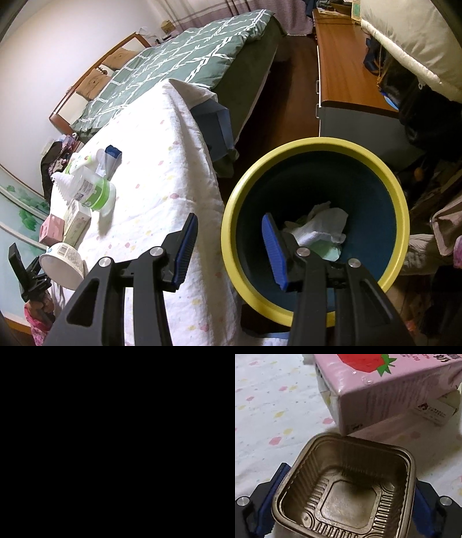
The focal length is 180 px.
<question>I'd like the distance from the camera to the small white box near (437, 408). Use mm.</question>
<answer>140 mm</answer>
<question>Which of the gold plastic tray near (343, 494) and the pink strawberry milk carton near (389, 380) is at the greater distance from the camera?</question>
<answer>the gold plastic tray</answer>
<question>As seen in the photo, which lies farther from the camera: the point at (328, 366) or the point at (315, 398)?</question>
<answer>the point at (315, 398)</answer>
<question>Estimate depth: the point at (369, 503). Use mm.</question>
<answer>114 mm</answer>
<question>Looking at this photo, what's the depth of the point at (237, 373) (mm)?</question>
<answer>189 mm</answer>
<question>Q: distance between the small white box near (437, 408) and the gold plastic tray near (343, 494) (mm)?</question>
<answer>108 mm</answer>
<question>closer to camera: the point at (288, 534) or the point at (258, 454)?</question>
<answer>the point at (288, 534)</answer>
